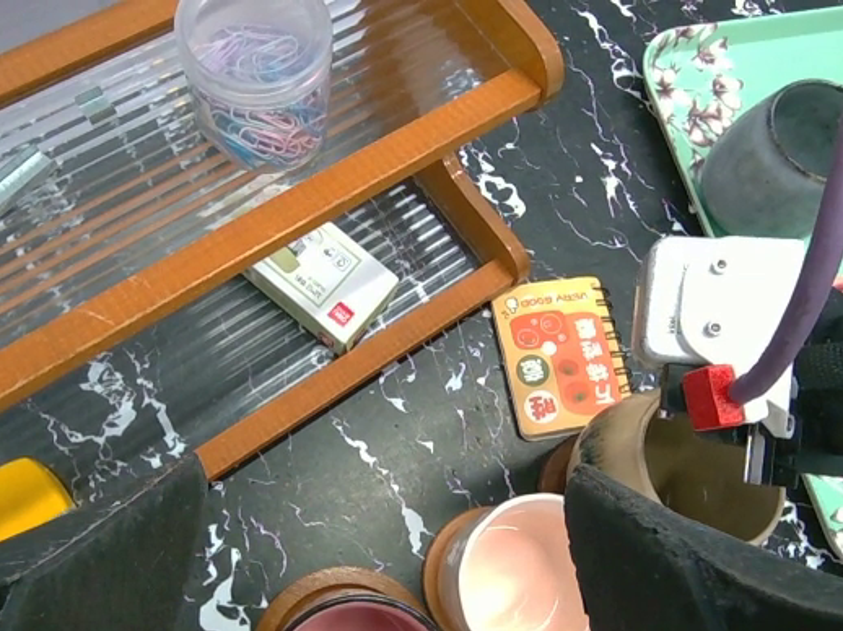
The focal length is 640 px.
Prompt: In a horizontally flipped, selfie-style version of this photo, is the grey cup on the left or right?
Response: Left.

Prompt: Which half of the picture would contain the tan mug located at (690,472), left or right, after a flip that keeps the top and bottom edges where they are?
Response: Left.

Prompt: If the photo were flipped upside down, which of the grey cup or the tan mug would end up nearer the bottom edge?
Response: The grey cup.

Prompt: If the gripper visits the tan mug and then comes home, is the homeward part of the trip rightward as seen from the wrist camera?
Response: No.

